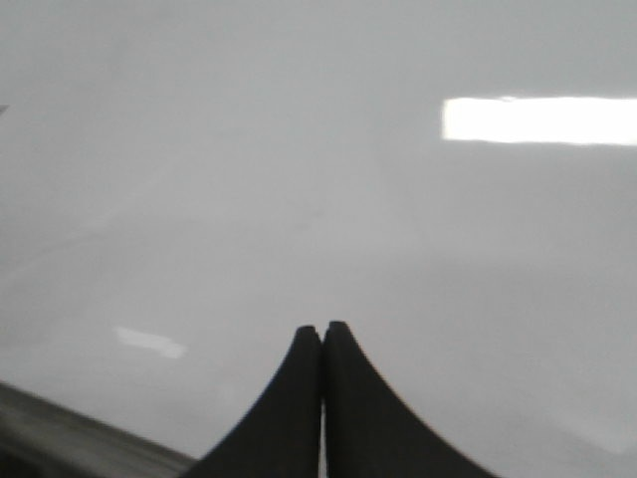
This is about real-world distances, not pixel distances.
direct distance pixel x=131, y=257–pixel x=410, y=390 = 14.5 centimetres.
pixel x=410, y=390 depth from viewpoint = 18.2 centimetres.
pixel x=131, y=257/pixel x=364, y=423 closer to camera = Pixel x=364, y=423.
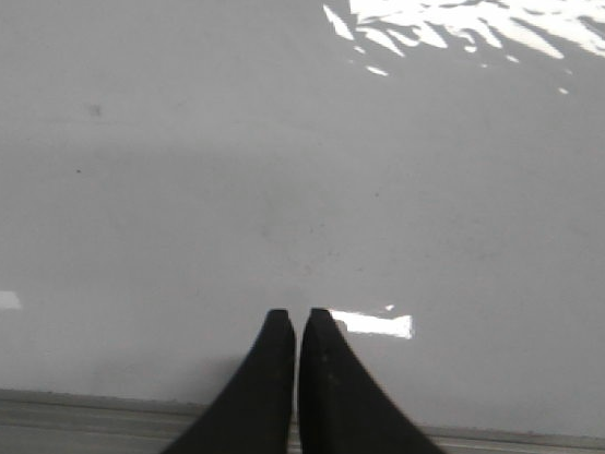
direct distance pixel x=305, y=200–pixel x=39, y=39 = 9.5 centimetres.
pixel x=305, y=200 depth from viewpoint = 16.0 centimetres.
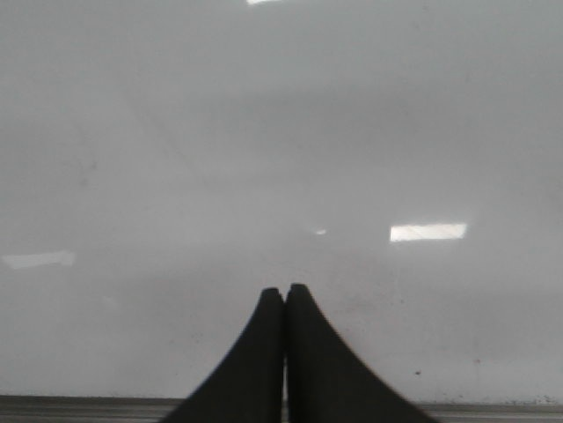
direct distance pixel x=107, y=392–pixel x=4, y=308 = 6.7 centimetres.
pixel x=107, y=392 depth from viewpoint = 20.3 centimetres.
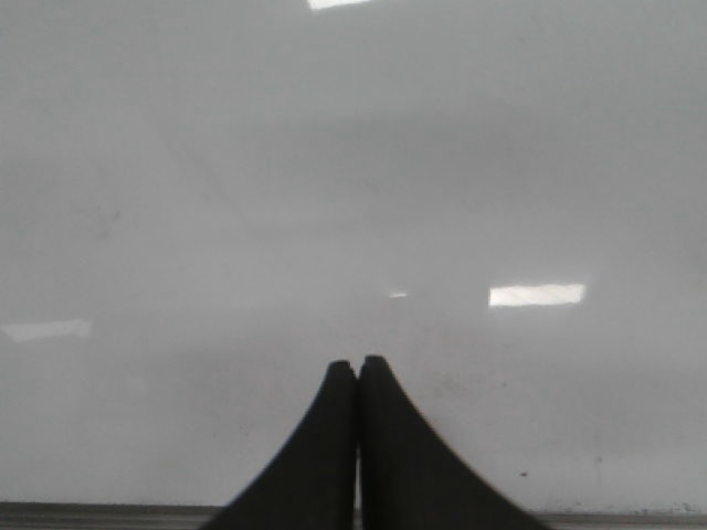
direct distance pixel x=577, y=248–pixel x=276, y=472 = 14.2 centimetres.
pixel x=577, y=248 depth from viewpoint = 18.3 centimetres.
